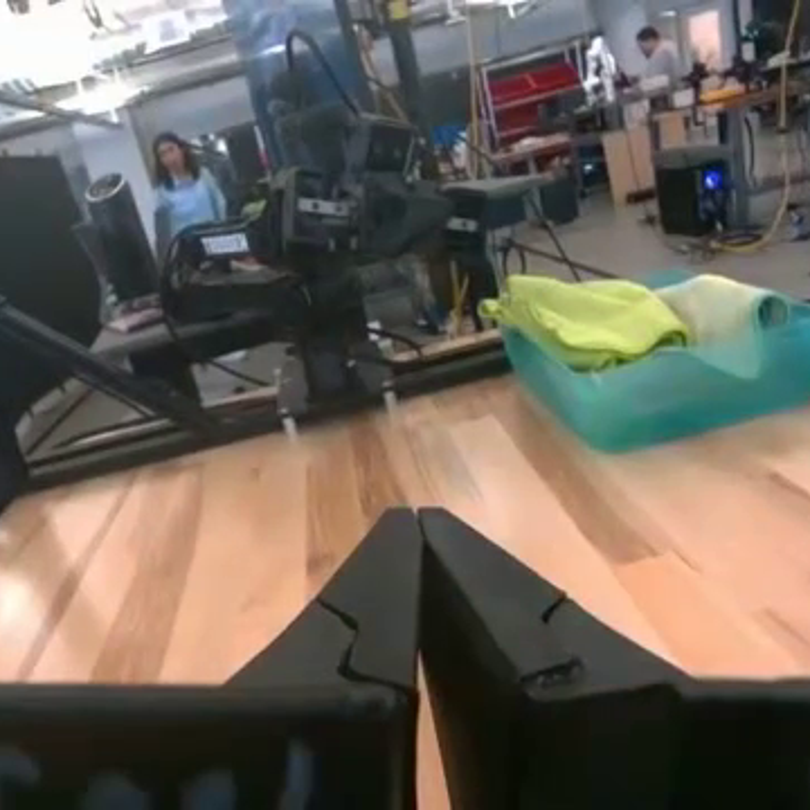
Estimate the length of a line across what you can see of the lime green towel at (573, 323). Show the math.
Actual size: about 15.8 cm
Endpoints: (497, 320), (684, 329)
Size in pixels = sqrt((684 - 497)^2 + (329 - 320)^2) = 187 px
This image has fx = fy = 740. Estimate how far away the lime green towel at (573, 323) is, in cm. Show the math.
Distance from the camera = focal length * actual size / size in pixels = 740 * 15.8 / 187 = 62.5 cm
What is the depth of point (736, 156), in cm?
429.2
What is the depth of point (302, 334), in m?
0.737
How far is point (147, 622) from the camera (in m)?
0.478
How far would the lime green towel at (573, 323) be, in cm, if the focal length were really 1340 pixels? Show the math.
Distance from the camera = focal length * actual size / size in pixels = 1340 * 15.8 / 187 = 113.2 cm
